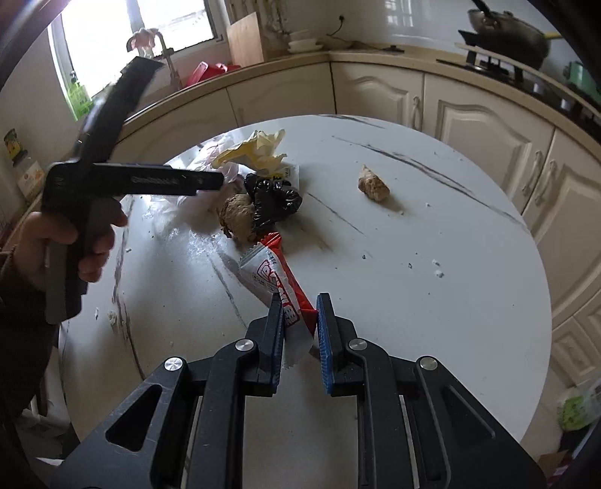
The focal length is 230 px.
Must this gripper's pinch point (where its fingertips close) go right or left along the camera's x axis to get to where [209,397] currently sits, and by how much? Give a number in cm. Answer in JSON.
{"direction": "left", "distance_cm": 2.7}

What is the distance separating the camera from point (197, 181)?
0.598 feet

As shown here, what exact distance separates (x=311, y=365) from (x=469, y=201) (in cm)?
20.7

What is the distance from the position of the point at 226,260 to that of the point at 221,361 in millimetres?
127

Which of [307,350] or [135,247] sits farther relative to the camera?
[135,247]

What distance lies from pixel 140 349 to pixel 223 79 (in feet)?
2.43

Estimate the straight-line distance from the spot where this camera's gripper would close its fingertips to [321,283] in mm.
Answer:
33

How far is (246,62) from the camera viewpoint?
768 millimetres

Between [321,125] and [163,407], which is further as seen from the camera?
[321,125]

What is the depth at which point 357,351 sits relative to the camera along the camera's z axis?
0.07 metres

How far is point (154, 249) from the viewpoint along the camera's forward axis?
0.21m

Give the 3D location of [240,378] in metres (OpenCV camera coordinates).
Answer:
(-0.019, 0.044, 0.064)

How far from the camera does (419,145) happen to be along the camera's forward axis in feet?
0.86

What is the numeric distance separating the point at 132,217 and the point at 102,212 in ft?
0.55

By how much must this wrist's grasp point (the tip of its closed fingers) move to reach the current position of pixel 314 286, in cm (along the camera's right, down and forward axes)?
(0.9, -0.6, 2.8)

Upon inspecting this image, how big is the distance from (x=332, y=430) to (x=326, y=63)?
1033mm

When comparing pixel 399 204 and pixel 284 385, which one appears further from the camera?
pixel 399 204

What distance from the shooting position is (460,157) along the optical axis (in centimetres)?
23.6

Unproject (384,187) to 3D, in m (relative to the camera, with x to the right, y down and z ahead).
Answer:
(0.074, -0.048, 0.191)

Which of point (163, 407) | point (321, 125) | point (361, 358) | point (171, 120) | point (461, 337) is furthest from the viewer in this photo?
point (171, 120)

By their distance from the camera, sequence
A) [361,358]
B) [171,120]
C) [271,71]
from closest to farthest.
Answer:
[361,358]
[171,120]
[271,71]

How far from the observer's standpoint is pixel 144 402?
0.150ft

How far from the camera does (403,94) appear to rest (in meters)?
0.59

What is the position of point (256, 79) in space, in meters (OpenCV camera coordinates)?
(-0.143, -0.543, 0.628)

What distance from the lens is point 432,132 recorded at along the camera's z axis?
593 mm

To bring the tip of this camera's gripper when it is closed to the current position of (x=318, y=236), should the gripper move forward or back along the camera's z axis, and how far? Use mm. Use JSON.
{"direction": "forward", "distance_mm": 57}

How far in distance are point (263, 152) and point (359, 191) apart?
0.10m
